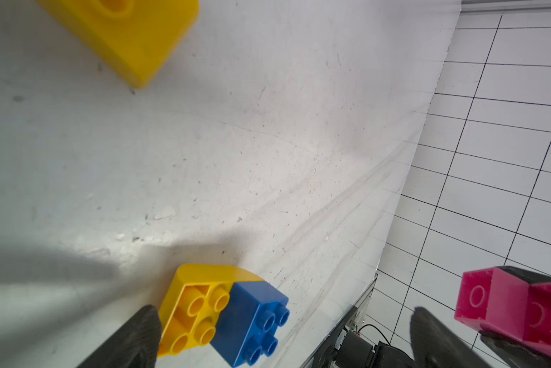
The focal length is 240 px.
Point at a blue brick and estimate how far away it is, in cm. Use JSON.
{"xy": [252, 317], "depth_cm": 12.1}
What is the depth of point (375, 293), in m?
0.725
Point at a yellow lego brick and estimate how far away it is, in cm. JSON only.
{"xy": [197, 297], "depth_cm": 11.0}
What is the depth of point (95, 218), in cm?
8.5
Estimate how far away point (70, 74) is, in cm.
6.9
